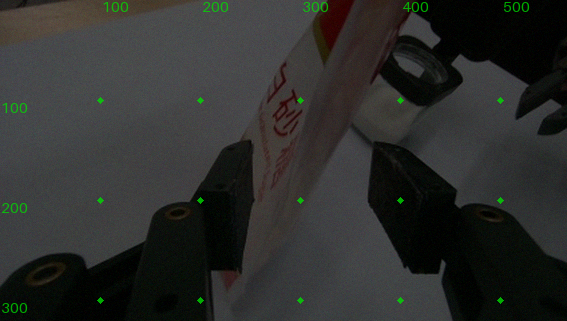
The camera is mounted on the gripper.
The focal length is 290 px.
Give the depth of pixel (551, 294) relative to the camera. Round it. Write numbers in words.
Five centimetres
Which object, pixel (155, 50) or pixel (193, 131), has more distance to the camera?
Pixel (155, 50)
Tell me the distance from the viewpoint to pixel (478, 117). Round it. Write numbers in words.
Thirty-nine centimetres
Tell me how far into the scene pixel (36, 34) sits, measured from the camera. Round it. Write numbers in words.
Twenty-nine centimetres
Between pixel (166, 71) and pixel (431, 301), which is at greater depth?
Pixel (166, 71)
